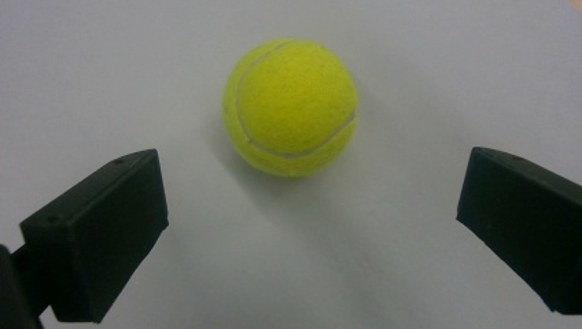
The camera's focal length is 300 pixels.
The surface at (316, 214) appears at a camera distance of 7 inches.
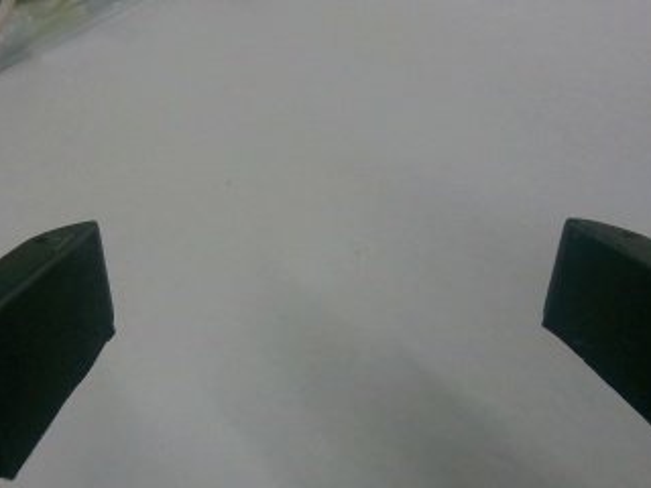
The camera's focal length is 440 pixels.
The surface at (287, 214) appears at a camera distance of 7 inches.
